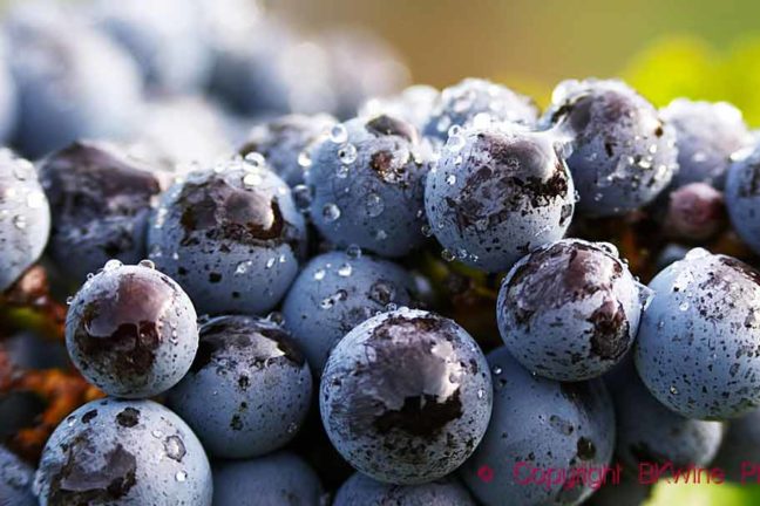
What's the minimum gripper opening that fits around the blue-grey grape at (406, 397)? I need it in centimetres. Digits only. 1.4
Give me the depth of the blue-grey grape at (406, 397). I need it in centimetres. Digits only. 11.3
